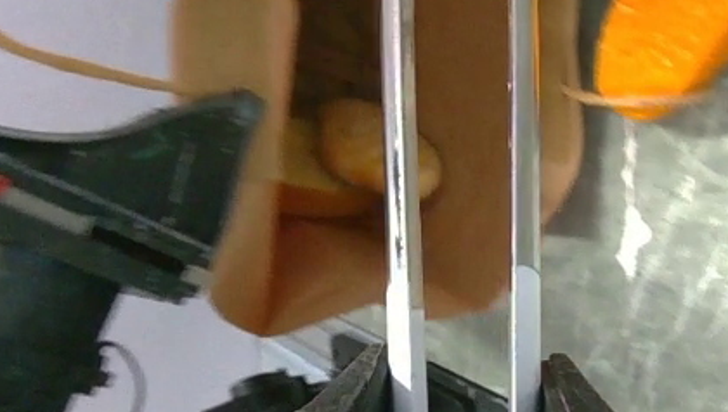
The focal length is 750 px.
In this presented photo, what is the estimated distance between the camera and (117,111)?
75.5cm

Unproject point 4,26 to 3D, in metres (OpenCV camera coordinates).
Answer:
(-0.295, -0.147, 0.708)

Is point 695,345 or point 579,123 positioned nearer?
point 695,345

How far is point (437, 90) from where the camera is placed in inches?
18.00

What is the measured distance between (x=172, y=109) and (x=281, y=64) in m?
0.057

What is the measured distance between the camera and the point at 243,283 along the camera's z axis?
1.210ft

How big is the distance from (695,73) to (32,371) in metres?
0.274

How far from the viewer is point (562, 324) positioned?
42.1 cm

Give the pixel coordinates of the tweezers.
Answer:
(399, 175)

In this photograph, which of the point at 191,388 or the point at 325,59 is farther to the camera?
the point at 191,388

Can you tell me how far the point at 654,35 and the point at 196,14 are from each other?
0.192 meters

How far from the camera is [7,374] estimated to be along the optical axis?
286mm

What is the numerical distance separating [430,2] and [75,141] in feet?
0.728

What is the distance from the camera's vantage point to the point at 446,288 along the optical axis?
0.472 m

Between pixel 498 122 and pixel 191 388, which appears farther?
pixel 191 388

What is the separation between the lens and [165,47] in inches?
30.29

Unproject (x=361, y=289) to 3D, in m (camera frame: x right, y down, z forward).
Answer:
(0.000, 0.048, 0.436)

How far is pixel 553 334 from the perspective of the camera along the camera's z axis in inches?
16.89
